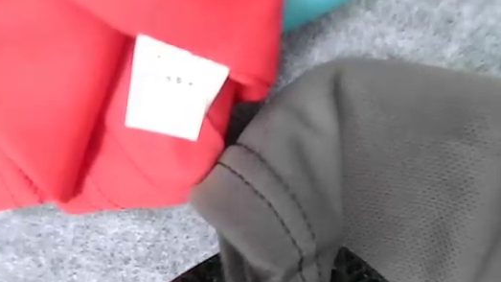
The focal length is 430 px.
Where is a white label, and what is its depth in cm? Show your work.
Position in the image: (172, 87)
Edge pixels: (165, 134), (183, 49)
Size in pixels = sqrt((183 - 165)^2 + (134 - 49)^2) = 87 px
Physical size ≈ 1.7 cm
Depth = focal length * physical size / size in pixels = 430 * 1.7 / 87 = 8.4 cm
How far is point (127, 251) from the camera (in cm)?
14.3
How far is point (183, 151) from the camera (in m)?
0.11
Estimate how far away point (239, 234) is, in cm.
11.1
